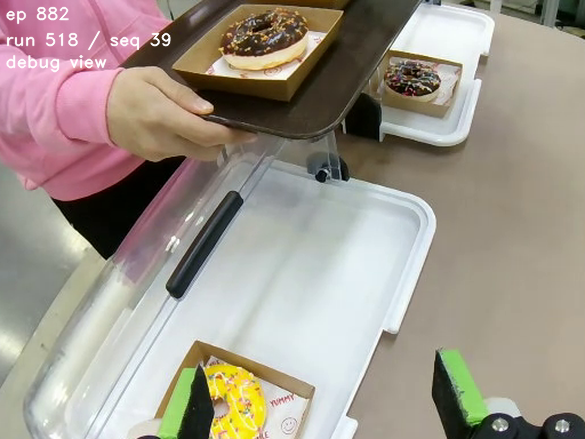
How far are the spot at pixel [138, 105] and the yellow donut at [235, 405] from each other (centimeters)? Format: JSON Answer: {"estimate_cm": 29.7}
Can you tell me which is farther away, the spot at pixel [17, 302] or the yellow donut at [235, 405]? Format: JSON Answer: {"estimate": "spot at pixel [17, 302]"}
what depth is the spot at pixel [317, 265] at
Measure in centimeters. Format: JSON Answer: {"estimate_cm": 49.2}
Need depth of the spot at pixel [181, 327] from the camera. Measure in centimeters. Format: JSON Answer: {"estimate_cm": 47.3}
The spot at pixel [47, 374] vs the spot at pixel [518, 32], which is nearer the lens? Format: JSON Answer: {"estimate": "spot at pixel [47, 374]"}
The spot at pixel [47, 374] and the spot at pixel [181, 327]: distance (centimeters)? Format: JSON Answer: {"estimate_cm": 19.2}
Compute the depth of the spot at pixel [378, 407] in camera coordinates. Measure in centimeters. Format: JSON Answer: {"estimate_cm": 38.7}
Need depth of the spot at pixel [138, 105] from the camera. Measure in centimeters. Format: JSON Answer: {"estimate_cm": 34.0}
